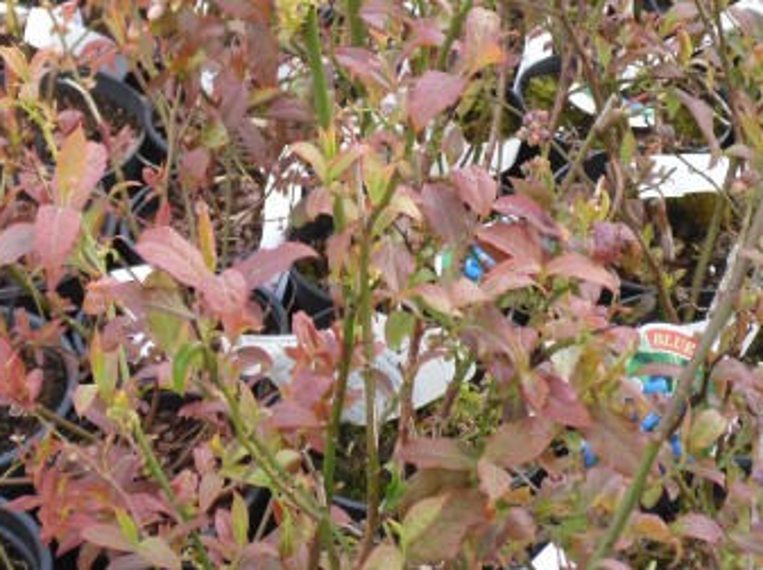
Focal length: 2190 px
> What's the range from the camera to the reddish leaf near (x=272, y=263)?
36.2 in or so.
